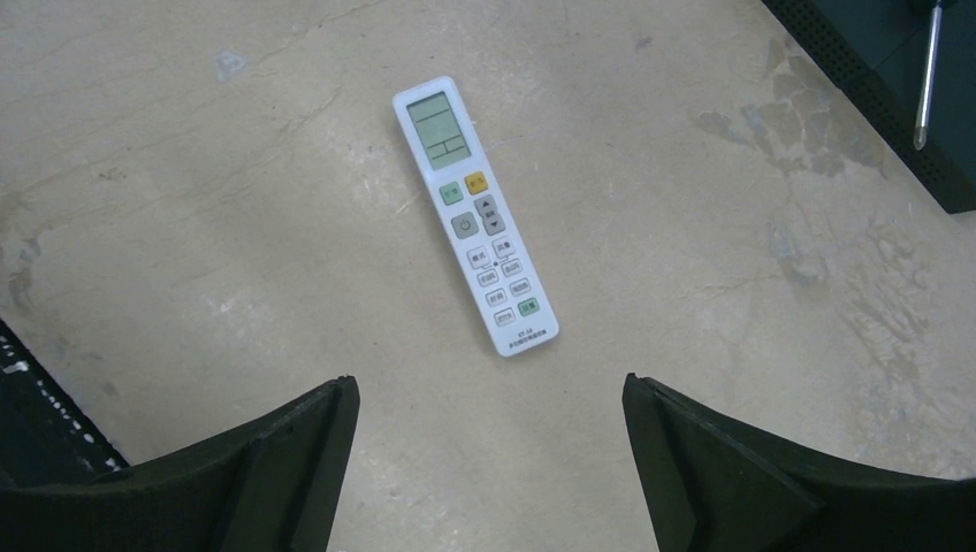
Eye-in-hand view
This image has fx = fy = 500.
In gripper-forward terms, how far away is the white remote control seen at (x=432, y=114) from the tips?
Around 0.161 m forward.
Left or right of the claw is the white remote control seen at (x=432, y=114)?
Left, judging by the image.
